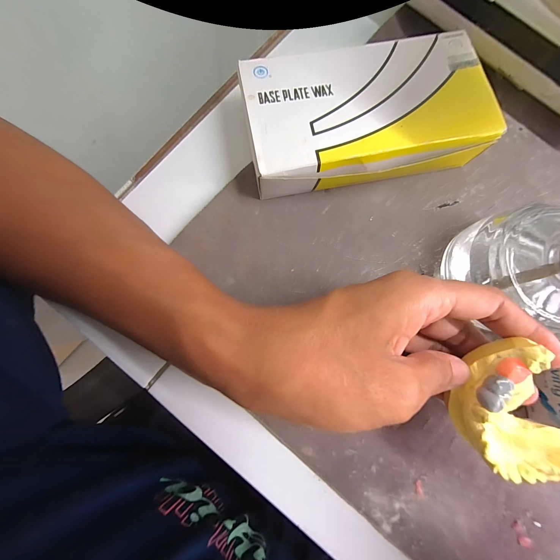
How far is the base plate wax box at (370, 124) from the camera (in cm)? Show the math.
Edge pixels: (249, 131), (492, 89)
Physical size ≈ 16.5 cm
Apparent size = √((492 − 249)² + (131 − 89)²) = 247 px
Focal length ≈ 250 px
Depth = focal length × physical size ÷ apparent size = 250 × 16.5 ÷ 247 = 16.7 cm
